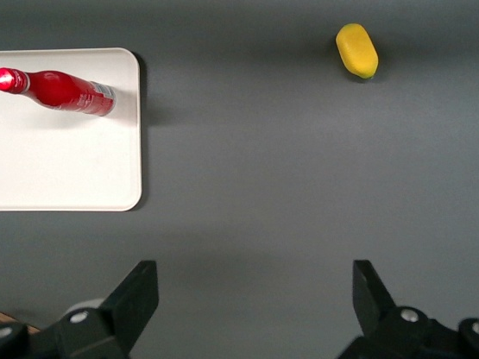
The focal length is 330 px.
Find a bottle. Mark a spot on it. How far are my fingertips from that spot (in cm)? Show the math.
Where the fingertips would meet: at (251, 266), depth ≈ 15.5 cm
Bottle: at (61, 91), depth ≈ 42.4 cm
Ahead = object depth - fingertip depth = 42.4 - 15.5 = 26.9 cm
Right of the fingertips ≈ -26.1 cm
Down from the fingertips ≈ -13.2 cm
Total distance = √(ahead² + right² + down²) = √(26.9² + (-26.1)² + (-13.2)²) = 39.7 cm
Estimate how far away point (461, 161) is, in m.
0.53
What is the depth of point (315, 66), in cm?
53.4
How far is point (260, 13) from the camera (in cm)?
53.5
